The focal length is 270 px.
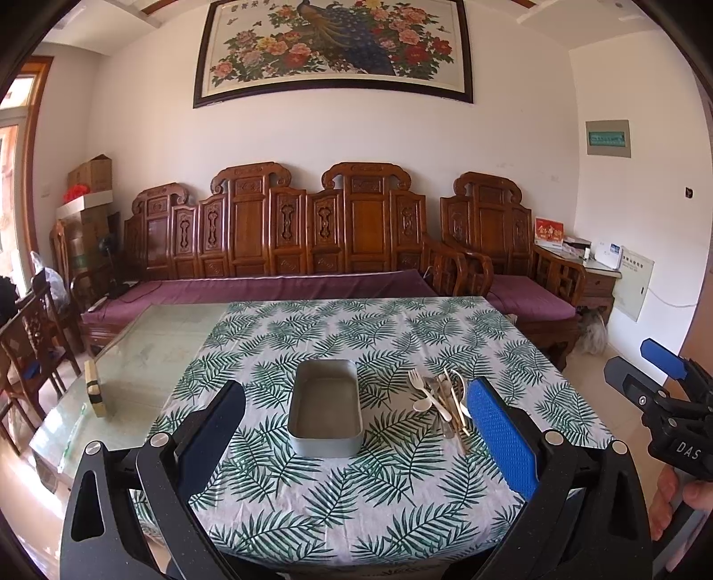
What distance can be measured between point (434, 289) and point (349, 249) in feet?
1.762

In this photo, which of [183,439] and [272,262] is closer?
[183,439]

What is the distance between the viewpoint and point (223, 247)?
1.514 metres

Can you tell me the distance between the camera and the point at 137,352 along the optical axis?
620 millimetres

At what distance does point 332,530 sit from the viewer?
28.1 cm

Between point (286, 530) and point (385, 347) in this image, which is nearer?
point (286, 530)

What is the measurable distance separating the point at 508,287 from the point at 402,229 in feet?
2.282

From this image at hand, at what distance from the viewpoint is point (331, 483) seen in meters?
0.355

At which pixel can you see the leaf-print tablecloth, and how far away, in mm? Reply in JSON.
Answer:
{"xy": [379, 491], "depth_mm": 343}

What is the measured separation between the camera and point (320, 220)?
1.522 meters

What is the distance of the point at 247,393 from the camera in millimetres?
533

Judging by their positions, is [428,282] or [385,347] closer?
[385,347]

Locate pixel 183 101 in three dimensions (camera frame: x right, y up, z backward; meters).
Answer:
(-1.159, 1.358, -1.177)

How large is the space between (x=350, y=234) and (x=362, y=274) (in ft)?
0.802

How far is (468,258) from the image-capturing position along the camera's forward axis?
121.3 centimetres

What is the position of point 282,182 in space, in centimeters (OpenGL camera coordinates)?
(-43.4, 71.3, -145.9)

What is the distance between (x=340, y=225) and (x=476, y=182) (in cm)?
90.9

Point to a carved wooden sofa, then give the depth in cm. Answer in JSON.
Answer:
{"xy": [312, 250], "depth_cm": 154.8}

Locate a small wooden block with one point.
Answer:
(95,387)

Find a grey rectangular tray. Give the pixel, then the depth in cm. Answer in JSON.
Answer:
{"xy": [324, 408], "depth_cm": 50.7}

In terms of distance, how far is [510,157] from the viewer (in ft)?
4.782
